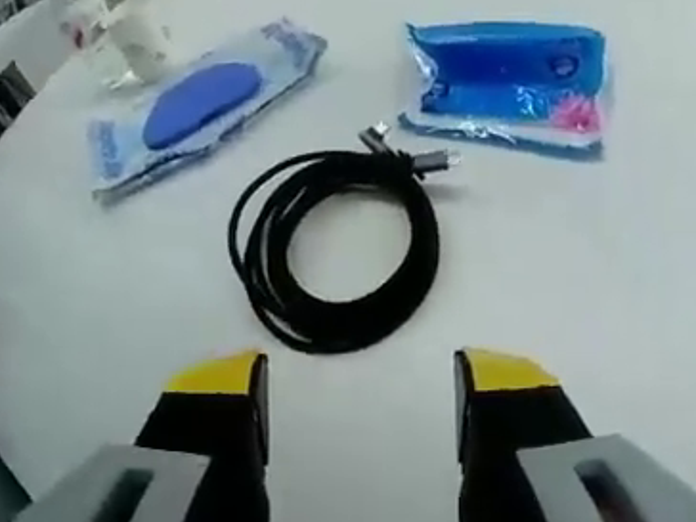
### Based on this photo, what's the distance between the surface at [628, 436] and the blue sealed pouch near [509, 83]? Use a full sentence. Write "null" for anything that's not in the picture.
The actual distance between the surface at [628, 436] and the blue sealed pouch near [509, 83] is close to 21.5 cm.

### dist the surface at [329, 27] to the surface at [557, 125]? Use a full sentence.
The direct distance between the surface at [329, 27] and the surface at [557, 125] works out to 23.5 cm.

